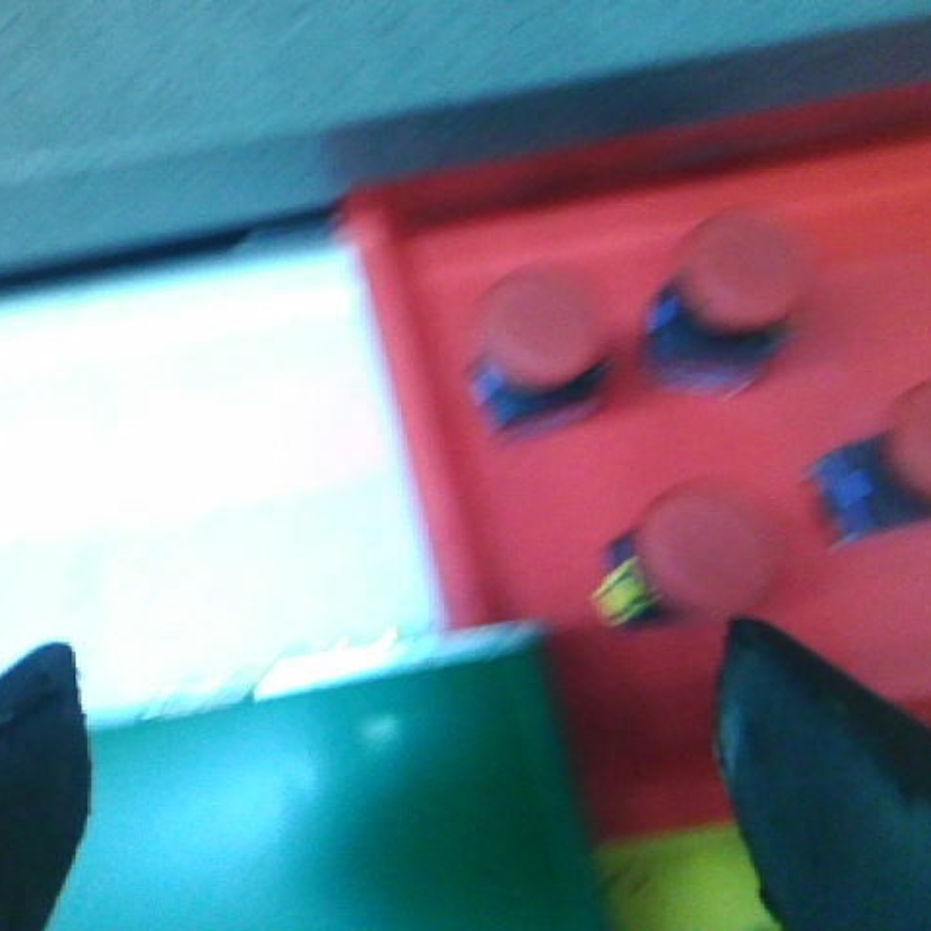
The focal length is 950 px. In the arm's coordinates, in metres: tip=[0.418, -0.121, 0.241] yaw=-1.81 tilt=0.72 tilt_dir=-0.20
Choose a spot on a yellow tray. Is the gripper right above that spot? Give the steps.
Yellow tray: at (679, 881)
Going straight down, the gripper lands at: (433, 758)
Gap right in the image ~ 0.075 m
Gap up in the image ~ -0.035 m
Image right, in the arm's axes = (cos(yaw), sin(yaw)) = (cos(-1.81), sin(-1.81)) = (-0.237, -0.972)
Image up, in the arm's axes = (-sin(yaw), cos(yaw)) = (0.972, -0.237)
Move = gap right * image right + gap up * image up = 0.075 * (-0.237, -0.972) + (-0.035) * (0.972, -0.237) = (-0.052, -0.065) m
Target = tip + move = (0.418, -0.121) + (-0.052, -0.065) = (0.366, -0.186) m
Distance to move = sqrt((-0.052)**2 + (-0.065)**2) = 0.083 m
Lined up (within 0.02 m)? 0.083 >= 0.02, so no
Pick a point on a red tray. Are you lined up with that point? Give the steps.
Red tray: at (864, 371)
Going straight down, the gripper lands at: (433, 758)
Gap right in the image ~ 0.158 m
Gap up in the image ~ 0.132 m
Image right, in the arm's axes = (cos(yaw), sin(yaw)) = (cos(-1.81), sin(-1.81)) = (-0.237, -0.972)
Image up, in the arm's axes = (-sin(yaw), cos(yaw)) = (0.972, -0.237)
Move = gap right * image right + gap up * image up = 0.158 * (-0.237, -0.972) + 0.132 * (0.972, -0.237) = (0.091, -0.185) m
Target = tip + move = (0.418, -0.121) + (0.091, -0.185) = (0.509, -0.306) m
Distance to move = sqrt(0.091**2 + (-0.185)**2) = 0.206 m
Lined up (within 0.02 m)? 0.206 >= 0.02, so no
